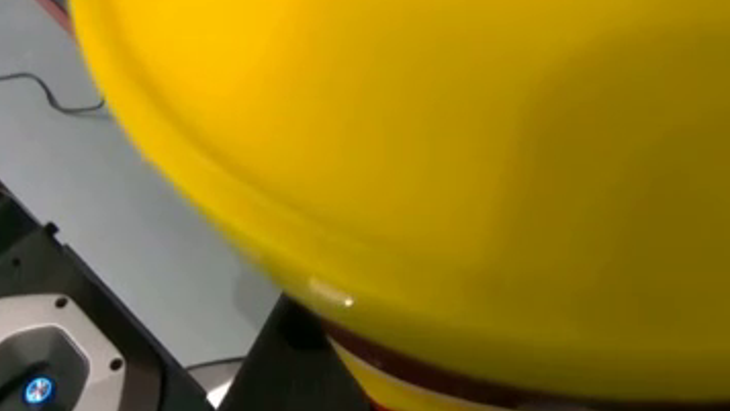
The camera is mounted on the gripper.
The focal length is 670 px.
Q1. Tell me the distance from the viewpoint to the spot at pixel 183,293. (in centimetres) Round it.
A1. Around 131 centimetres.

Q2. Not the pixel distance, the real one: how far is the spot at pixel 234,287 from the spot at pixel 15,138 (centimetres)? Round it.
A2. It's about 61 centimetres.

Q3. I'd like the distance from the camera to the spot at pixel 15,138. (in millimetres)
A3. Its depth is about 1523 millimetres.

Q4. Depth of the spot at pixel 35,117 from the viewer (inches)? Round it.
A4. About 61 inches from the camera.

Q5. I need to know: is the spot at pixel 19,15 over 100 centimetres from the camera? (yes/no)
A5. Yes.

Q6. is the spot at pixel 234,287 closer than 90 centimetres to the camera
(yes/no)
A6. No.

